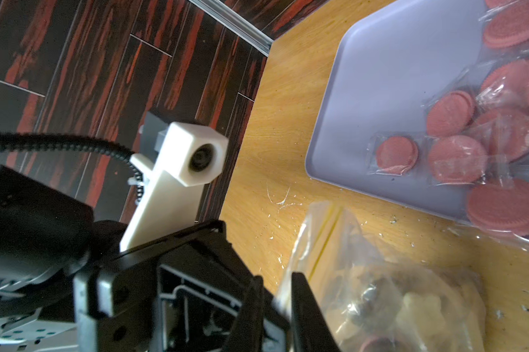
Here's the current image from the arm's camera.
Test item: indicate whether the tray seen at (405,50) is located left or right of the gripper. Right.
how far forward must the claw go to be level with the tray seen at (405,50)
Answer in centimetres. Roughly 26.2 cm.
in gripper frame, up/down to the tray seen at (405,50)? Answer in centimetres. 9.1 cm up.
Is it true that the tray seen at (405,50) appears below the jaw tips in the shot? No.
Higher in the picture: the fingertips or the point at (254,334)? The fingertips.
